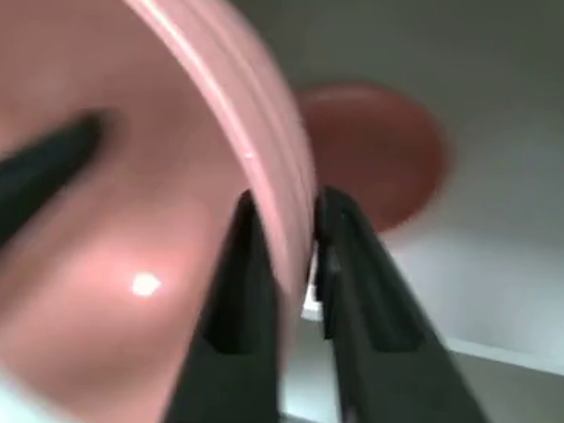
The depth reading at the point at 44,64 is 14.3 cm.
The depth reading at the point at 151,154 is 15.3 cm.
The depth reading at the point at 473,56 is 41.7 cm.
